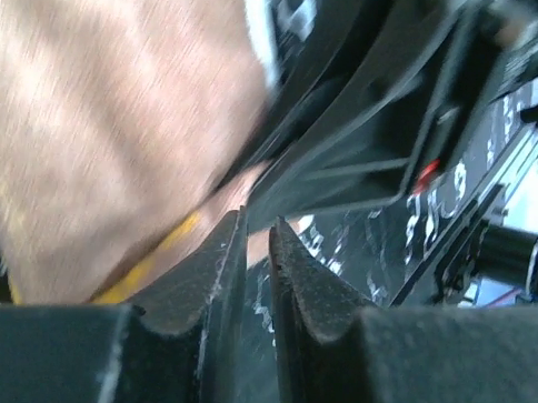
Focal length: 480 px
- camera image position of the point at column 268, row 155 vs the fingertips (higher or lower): higher
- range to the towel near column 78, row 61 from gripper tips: 0.074 m
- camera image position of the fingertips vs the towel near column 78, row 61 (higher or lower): lower
